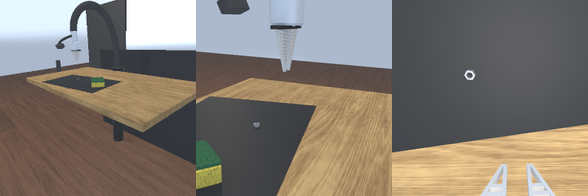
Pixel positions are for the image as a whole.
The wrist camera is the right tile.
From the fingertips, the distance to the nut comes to 10.8 centimetres.
